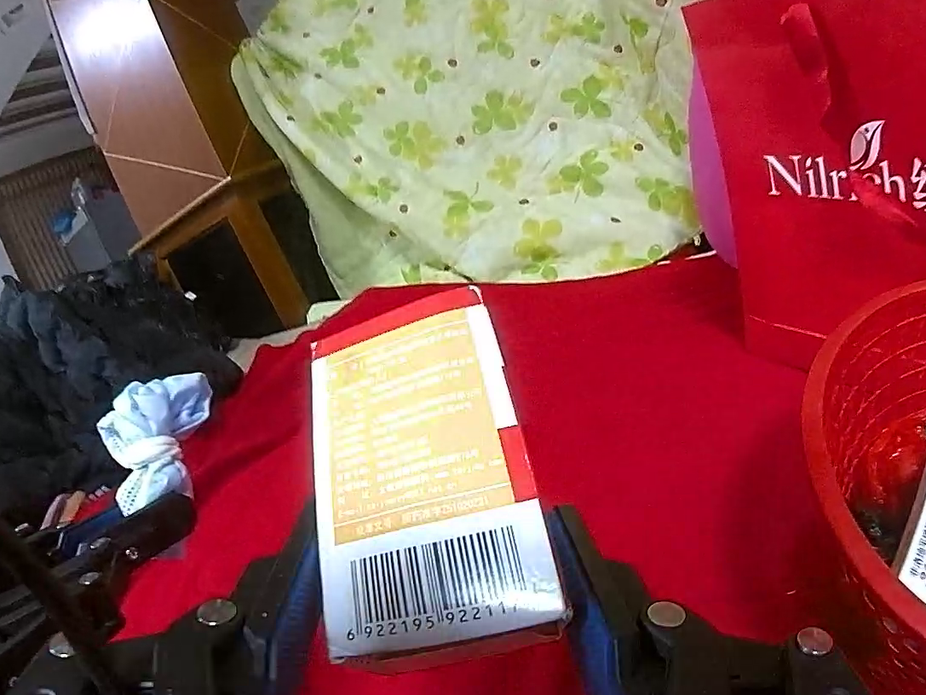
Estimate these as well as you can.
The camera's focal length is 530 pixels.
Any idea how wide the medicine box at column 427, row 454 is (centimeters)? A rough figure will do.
5
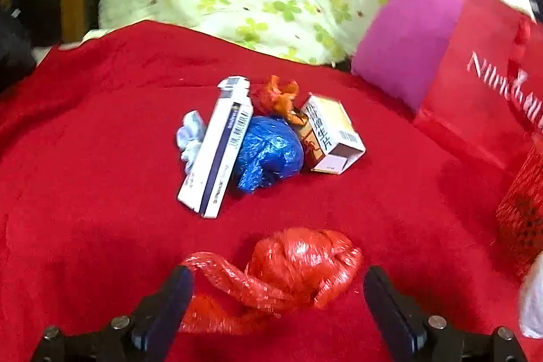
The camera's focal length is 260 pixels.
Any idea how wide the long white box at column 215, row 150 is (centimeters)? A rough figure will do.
3
